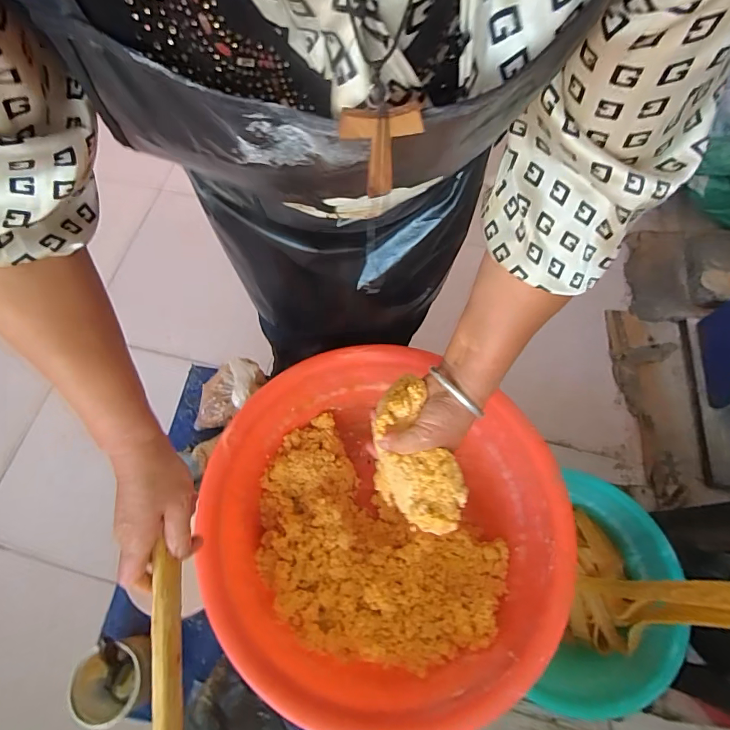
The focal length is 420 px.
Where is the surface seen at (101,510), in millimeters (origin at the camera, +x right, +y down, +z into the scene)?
(-702, 388, 1085)

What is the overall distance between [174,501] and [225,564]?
0.172 metres

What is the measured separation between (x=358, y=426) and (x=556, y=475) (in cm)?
30.6

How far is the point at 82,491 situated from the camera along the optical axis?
3.545ft

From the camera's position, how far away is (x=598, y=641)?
91.1 cm

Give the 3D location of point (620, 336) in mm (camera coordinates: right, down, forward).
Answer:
(780, -85, 1353)

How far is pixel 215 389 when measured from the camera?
0.678 metres

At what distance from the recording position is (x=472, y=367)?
0.403 metres

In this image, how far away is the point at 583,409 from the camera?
4.224 ft

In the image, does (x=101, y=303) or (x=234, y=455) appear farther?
(x=234, y=455)

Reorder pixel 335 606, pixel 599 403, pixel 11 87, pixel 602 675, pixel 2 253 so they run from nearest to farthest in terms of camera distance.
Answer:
1. pixel 11 87
2. pixel 2 253
3. pixel 335 606
4. pixel 602 675
5. pixel 599 403

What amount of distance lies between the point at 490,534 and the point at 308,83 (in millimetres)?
594

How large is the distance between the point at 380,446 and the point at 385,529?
0.239 metres

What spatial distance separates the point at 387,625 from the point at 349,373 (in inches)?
12.44

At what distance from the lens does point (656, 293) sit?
1.465 meters

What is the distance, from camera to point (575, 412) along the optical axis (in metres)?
1.289

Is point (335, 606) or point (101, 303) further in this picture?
point (335, 606)

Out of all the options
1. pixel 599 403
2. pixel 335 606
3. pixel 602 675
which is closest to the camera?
pixel 335 606

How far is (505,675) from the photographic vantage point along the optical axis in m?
0.443

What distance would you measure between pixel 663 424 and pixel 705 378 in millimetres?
198

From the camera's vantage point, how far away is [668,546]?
906mm

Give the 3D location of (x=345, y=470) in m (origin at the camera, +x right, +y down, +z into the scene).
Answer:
(-0.030, 0.158, 0.629)

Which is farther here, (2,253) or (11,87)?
(2,253)
